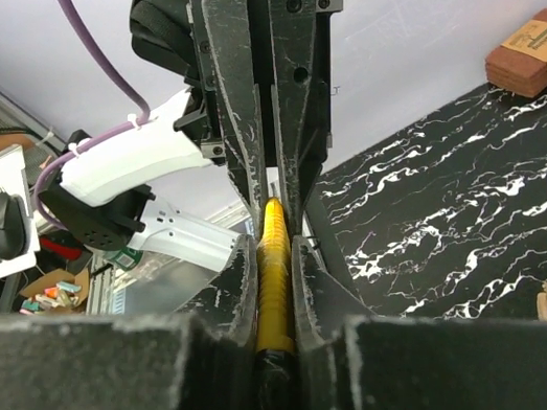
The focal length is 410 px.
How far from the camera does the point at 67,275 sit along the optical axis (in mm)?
2252

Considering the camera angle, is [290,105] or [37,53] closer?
[290,105]

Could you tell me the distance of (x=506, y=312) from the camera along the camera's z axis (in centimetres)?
53.9

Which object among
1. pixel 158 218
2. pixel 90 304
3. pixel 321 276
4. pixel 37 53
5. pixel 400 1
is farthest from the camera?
pixel 90 304

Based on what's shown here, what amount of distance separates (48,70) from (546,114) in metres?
0.823

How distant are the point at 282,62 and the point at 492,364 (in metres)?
0.180

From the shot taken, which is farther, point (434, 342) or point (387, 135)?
point (387, 135)

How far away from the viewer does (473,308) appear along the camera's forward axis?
56.4 cm

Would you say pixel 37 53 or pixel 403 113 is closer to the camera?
pixel 37 53

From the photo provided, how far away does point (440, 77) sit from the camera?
2.612 feet

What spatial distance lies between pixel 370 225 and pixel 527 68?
14.82 inches

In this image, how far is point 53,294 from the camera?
2194 millimetres

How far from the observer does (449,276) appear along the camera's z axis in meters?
0.605

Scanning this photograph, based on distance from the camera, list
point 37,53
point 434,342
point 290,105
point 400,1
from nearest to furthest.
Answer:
point 434,342
point 290,105
point 37,53
point 400,1

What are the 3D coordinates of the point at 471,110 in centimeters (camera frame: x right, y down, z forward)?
(37.1, -17.8, 75.3)

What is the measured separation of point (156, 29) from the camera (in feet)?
0.887

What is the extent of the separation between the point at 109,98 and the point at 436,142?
1.947ft

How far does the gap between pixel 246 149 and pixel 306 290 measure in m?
0.107

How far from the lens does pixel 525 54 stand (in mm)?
689

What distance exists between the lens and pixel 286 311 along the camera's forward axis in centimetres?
10.4

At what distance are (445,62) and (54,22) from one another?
681mm

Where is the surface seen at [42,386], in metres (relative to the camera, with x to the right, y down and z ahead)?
(-0.017, 0.014, 0.031)

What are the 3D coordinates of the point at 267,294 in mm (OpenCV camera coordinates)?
(-2, 24, 110)
